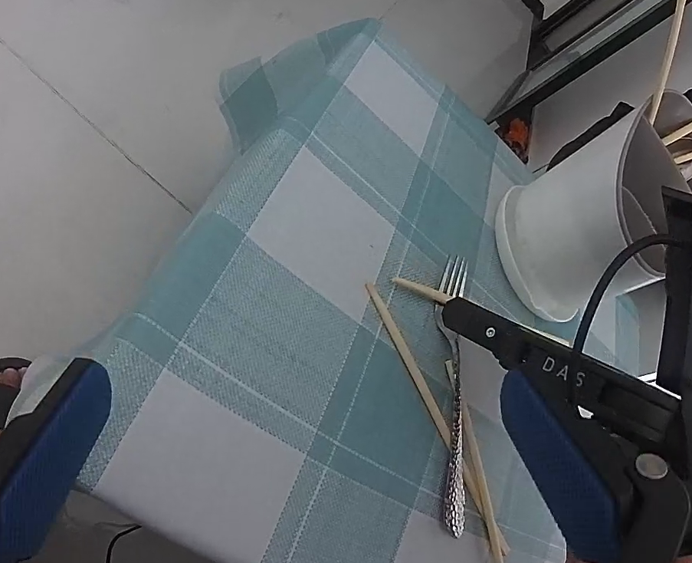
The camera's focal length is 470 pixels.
Q: how far is the spot at <504, 350> from the spot at <244, 430> in real life
A rough figure will do.
A: approximately 12 centimetres
Q: Please identify which of the spot at <513, 416> and the spot at <578, 25> is nearest the camera.
A: the spot at <513, 416>
Q: Looking at this photo, would you say the spot at <244, 430> is nearer to the camera than the spot at <24, 234>?
A: yes
Q: Could you estimate how far the spot at <278, 406> is from the camera? A rough figure will do.
A: approximately 20 centimetres
Q: What's the length of the vector from the spot at <278, 406> to the spot at <578, 25>? A rough figure will do.
A: approximately 212 centimetres
Q: How do the spot at <504, 350> and the spot at <290, 58> compare, which is closer to the camera?
A: the spot at <504, 350>
Q: dist the spot at <24, 234> to the spot at <290, 58>? A rough figure will do.
A: approximately 41 centimetres
